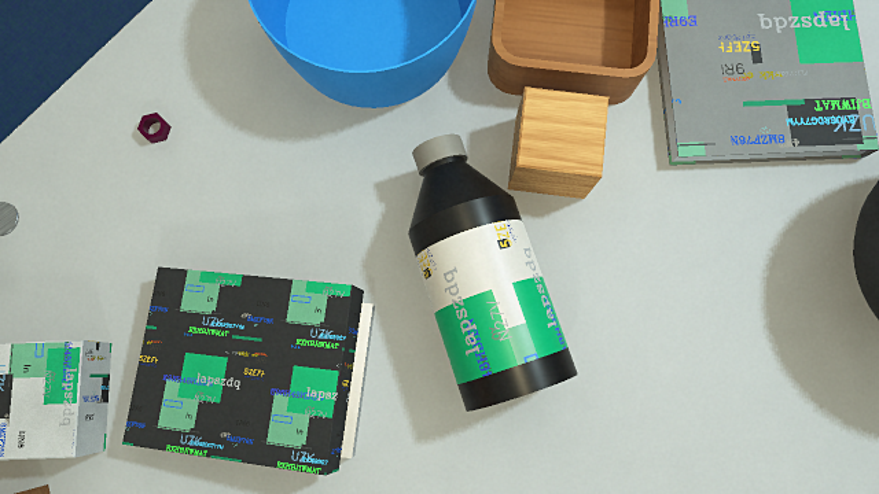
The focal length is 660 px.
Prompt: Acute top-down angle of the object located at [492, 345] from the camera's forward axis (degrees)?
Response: 19 degrees

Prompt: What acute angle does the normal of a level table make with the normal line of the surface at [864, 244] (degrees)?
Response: 78 degrees

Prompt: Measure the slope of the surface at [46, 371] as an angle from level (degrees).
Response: 0 degrees

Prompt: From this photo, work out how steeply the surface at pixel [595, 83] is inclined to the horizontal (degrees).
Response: 90 degrees

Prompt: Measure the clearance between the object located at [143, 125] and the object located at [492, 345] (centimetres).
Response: 16 cm

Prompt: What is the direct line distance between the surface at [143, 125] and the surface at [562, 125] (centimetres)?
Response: 26 cm

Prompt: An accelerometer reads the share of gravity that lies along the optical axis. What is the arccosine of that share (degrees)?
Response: 11 degrees

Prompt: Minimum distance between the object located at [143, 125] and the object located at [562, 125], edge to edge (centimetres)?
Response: 22 cm

